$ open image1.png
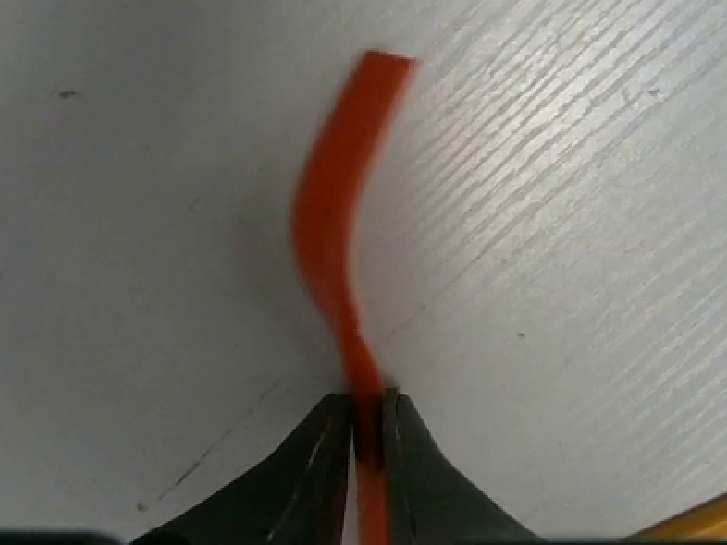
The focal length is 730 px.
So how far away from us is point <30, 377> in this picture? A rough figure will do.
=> approx. 14 centimeters
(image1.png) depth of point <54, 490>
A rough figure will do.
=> approx. 15 centimeters
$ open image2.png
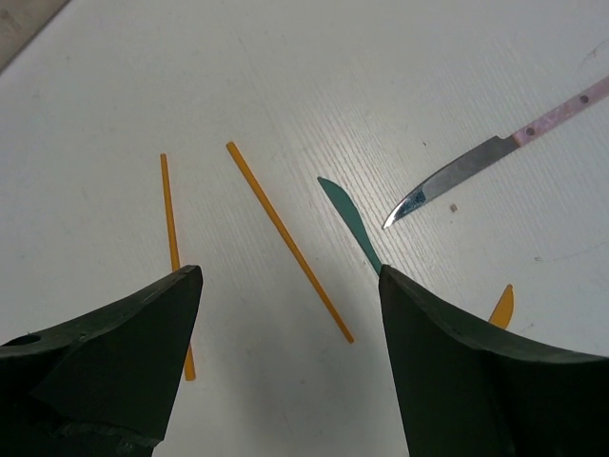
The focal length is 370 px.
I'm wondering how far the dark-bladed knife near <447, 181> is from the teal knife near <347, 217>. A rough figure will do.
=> approx. 8 centimeters
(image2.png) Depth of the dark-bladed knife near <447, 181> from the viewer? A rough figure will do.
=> approx. 29 centimeters
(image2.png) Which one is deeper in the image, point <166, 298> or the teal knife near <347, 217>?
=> the teal knife near <347, 217>
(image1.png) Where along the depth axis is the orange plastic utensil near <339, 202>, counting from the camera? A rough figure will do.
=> approx. 13 centimeters
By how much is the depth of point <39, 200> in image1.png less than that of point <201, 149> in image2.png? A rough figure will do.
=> 18 centimeters
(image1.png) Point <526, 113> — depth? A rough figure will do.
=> approx. 13 centimeters
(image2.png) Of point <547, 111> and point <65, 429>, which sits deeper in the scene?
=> point <547, 111>
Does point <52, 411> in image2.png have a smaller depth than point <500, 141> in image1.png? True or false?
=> true
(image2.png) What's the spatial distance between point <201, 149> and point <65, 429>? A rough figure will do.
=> approx. 27 centimeters
